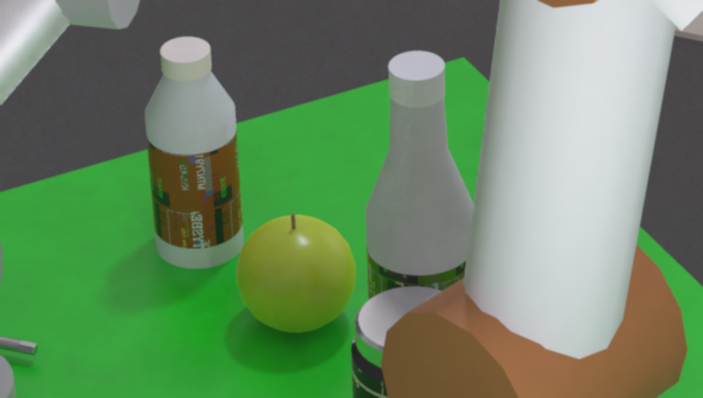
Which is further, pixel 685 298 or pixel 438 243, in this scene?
pixel 685 298

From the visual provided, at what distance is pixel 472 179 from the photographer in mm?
1862

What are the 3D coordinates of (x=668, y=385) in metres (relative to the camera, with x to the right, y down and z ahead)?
(0.159, 0.094, 1.446)

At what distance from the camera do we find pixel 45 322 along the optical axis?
5.734 ft

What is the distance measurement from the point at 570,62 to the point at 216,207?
533mm

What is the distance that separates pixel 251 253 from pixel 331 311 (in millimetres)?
58

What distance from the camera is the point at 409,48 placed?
3.611 m

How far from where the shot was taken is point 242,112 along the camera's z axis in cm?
350.0

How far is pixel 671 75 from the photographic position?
3.539m

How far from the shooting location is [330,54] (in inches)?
141.94

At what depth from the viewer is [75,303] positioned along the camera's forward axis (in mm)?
1763

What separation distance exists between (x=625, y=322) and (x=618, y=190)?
0.105 m

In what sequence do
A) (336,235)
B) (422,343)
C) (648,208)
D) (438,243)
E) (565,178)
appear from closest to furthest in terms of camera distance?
(565,178)
(422,343)
(438,243)
(336,235)
(648,208)

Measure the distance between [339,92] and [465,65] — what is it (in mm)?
1557

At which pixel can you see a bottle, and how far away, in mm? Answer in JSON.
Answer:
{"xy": [193, 160], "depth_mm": 1744}

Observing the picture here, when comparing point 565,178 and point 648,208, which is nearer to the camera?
point 565,178

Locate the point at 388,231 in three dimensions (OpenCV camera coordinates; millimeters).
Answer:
(20, 18, 1571)

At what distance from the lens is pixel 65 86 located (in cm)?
356.2
